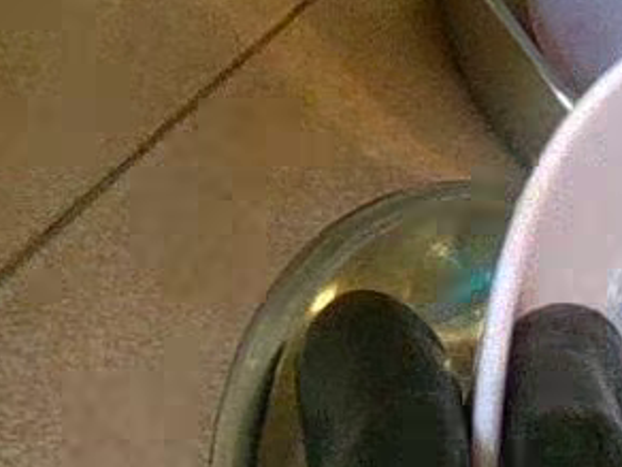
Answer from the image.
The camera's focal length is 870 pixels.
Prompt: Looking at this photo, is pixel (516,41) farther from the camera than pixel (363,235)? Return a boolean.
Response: True

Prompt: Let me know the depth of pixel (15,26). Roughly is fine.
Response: 182 mm.

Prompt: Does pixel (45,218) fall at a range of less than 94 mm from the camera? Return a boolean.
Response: False

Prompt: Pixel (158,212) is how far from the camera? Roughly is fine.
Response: 169 mm.

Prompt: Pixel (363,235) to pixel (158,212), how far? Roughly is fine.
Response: 49 mm.

